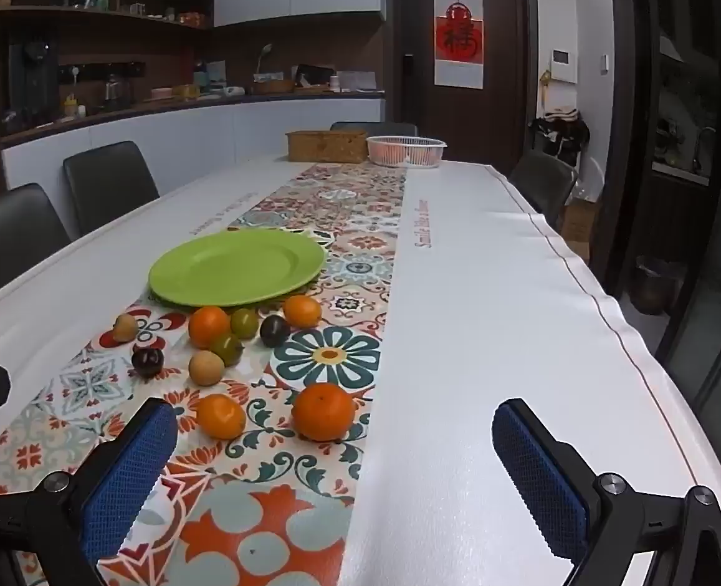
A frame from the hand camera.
Question: Can you tell how far the surface at (x=315, y=201) is from the camera? In mm, please.
Answer: about 762 millimetres

Question: Can you tell how far the surface at (x=316, y=563) is from the camera? In mm, please.
Answer: about 165 millimetres

Question: Can you tell how far the surface at (x=109, y=313) is from the camera? In mm, please.
Answer: about 369 millimetres

Question: Can you tell how far the surface at (x=593, y=252) is from the camera? In mm, please.
Answer: about 1864 millimetres

Question: Can you tell how far the surface at (x=320, y=353) is from the camera? In mm, please.
Answer: about 328 millimetres

Question: Can you tell how far the surface at (x=654, y=413) is from the camera? In mm, please.
Answer: about 250 millimetres

